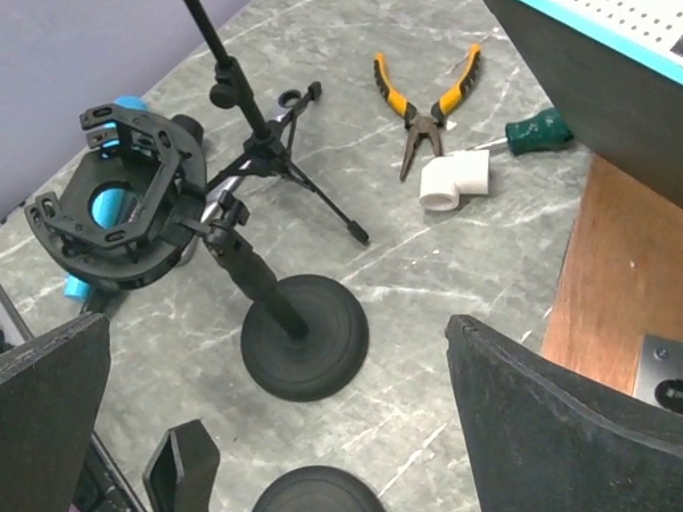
Compute the distance along the gripper's forward axis from the finger tips to the green screwdriver. Report lengths in inches. No need to be exact. Answer: Estimated 12 inches.
side-to-side offset of the green screwdriver from fingertips
Report lengths in inches. No need to be exact. Answer: For the green screwdriver: 8 inches to the right.
